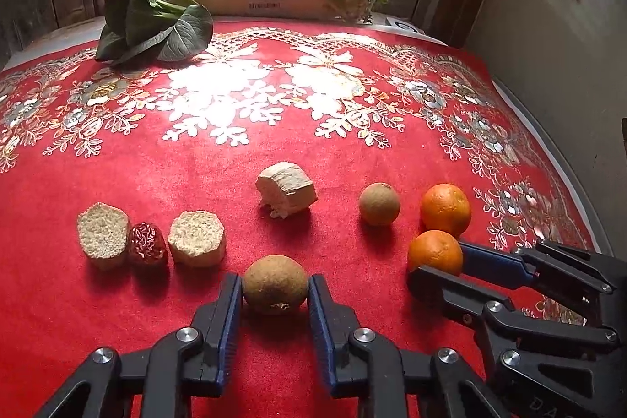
Input: Is the brown round fruit at pixel (275, 284) over 0.5 in wide?
A: Yes
B: No
Output: A
Input: Which is it in the photo: is the brown round fruit at pixel (275, 284) to the left or to the right of the red date at pixel (146, 243)?
A: left
B: right
Output: B
